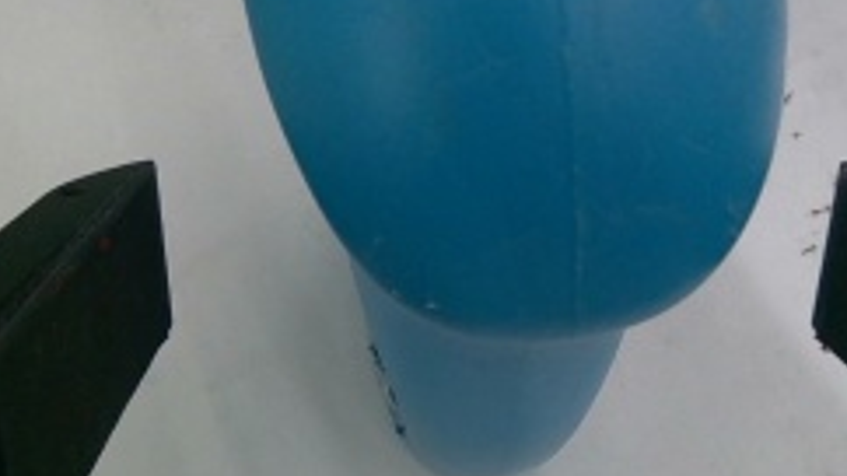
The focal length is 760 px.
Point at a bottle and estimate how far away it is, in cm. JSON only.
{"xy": [519, 85], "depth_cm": 5.8}
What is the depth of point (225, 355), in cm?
20.9
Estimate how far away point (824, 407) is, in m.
0.197
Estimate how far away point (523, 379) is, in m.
0.112
